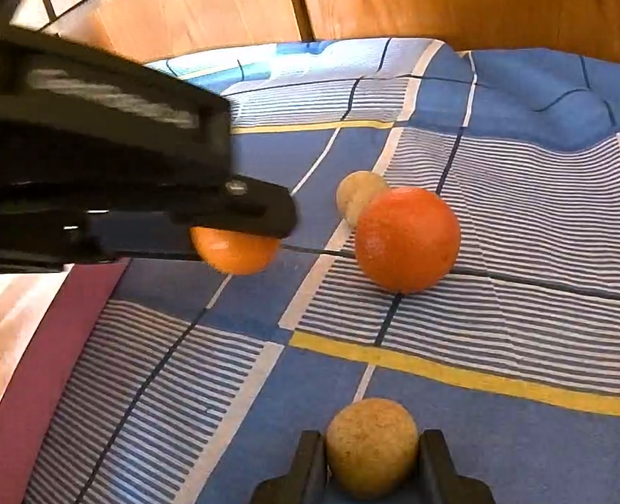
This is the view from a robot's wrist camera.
**Length of the straight line joining the surface at (442, 331) and the surface at (132, 356)? I need it in mm. Answer in JSON.**
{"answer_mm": 125}

**Camera-to-surface at (141, 363) range? I need it in mm. Answer in JSON.**
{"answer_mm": 166}

**Between the surface at (141, 363) and the surface at (399, 255), what's the distance? I need it in mm. Answer in JSON.**
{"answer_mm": 111}

